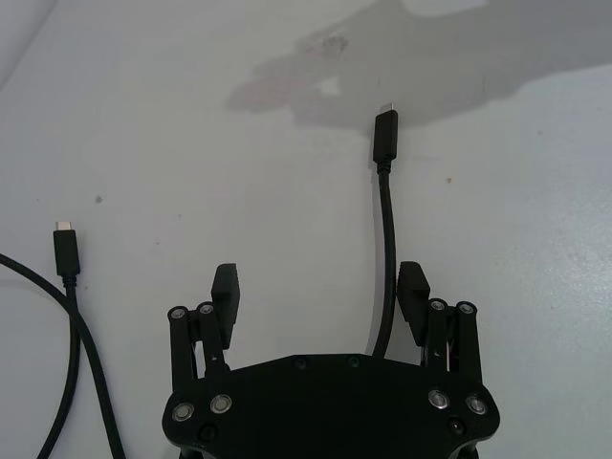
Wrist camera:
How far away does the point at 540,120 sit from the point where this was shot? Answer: 19.7 cm.
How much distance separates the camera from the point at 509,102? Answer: 20.4 cm.
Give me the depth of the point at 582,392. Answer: 14.4 cm.
